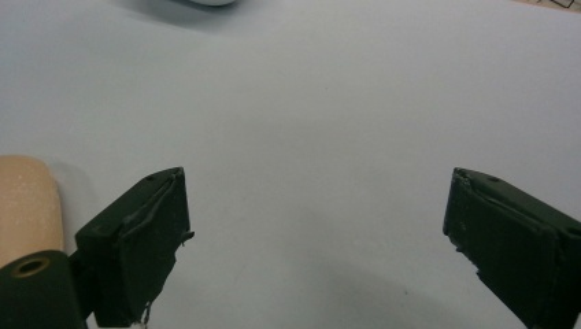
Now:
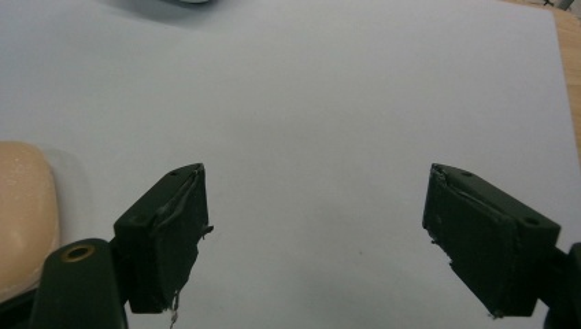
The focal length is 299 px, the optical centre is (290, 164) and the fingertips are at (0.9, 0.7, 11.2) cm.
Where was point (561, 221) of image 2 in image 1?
out of view
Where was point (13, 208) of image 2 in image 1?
[12, 234]
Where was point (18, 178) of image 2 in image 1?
[20, 199]
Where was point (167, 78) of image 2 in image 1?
[183, 85]
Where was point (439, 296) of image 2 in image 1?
out of view
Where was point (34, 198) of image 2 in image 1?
[37, 222]
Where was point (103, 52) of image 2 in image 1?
[116, 56]
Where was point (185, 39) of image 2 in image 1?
[203, 43]
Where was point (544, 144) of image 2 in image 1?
out of view
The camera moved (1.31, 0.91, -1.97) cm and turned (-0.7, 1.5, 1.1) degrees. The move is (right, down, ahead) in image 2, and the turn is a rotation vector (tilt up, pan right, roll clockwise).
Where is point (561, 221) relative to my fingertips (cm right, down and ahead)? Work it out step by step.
Same point in image 1: out of view, so can't triangulate
Estimated depth ≈ 16.9 cm
Right of the camera ≈ 15.5 cm
Down from the camera ≈ 3.3 cm
Offset = (right, down, depth) - fingertips = (15.5, 3.3, 16.9) - (0.9, 0.7, 11.2) = (14.6, 2.6, 5.7) cm
Between the fingers? no
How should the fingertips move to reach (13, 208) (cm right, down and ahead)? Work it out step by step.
Same point in image 1: (12, 234)
Lens distortion: small
With the camera's turn undone = (12, 234) rotated by (0.7, -1.5, -1.1) degrees = (-1, 237)
Parallax in y = 237 - 208 = 29 px
Pixels from centre = 237 - 164 = 73 px
Depth = (focal length * move down - pixels from centre * move ahead) / parallax = (299 * 0.91 - 73 * (-1.97)) / 29 = (272.09 - (-143.81)) / 29 = 415.9 / 29 = 14.3 cm
Right of the camera ≈ -13.4 cm
Down from the camera ≈ 2.1 cm
Offset = (right, down, depth) - fingertips = (-13.4, 2.1, 14.3) - (0.9, 0.7, 11.2) = (-14.3, 1.4, 3.1) cm
Between the fingers? no
